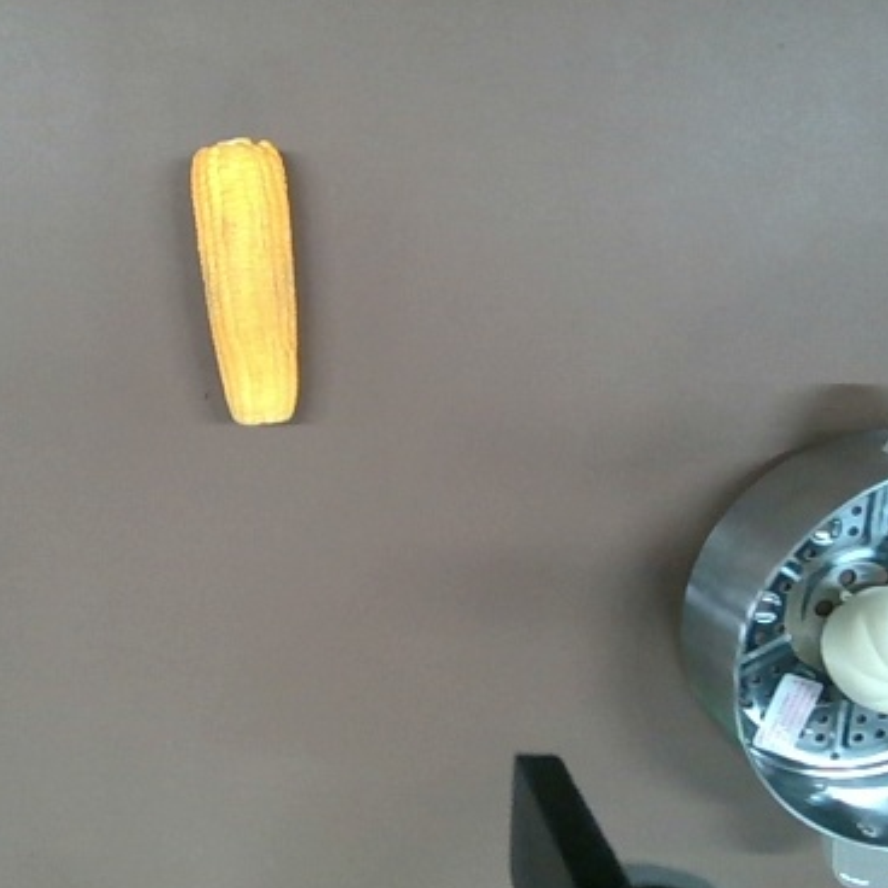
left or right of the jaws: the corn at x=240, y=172 left
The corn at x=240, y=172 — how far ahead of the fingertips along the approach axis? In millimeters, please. 341 millimeters
